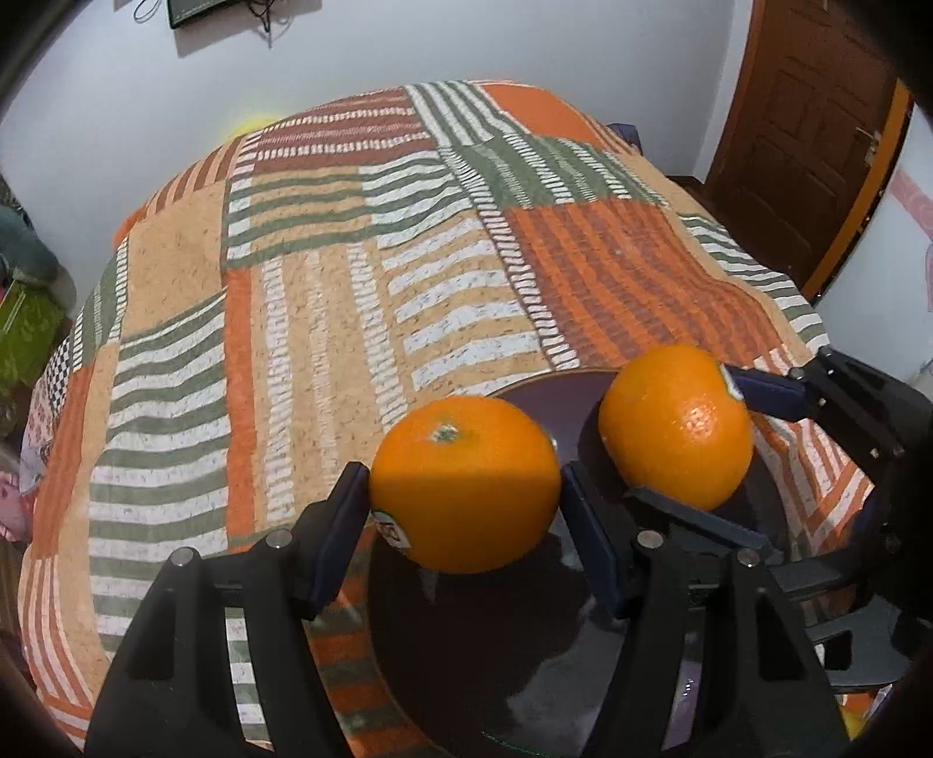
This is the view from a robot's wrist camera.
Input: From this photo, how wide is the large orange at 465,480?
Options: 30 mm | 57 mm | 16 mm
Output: 57 mm
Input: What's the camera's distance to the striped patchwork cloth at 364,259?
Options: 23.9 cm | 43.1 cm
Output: 23.9 cm
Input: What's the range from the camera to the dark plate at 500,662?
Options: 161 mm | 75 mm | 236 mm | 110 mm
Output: 110 mm
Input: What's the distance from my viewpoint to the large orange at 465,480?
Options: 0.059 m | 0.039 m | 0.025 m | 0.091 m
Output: 0.091 m
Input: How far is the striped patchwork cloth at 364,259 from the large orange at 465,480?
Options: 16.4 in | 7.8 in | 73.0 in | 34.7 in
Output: 7.8 in
